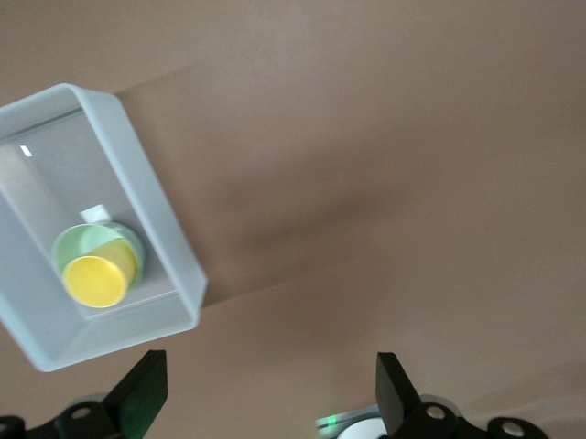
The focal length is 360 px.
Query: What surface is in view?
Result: It is a plain, smooth brown surface.
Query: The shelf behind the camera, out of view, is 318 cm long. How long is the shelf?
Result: The shelf is 318 cm long.
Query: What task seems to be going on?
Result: Sorting cups into a bin
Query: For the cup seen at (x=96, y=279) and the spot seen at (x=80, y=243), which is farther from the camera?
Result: The spot seen at (x=80, y=243).
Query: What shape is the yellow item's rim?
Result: Round
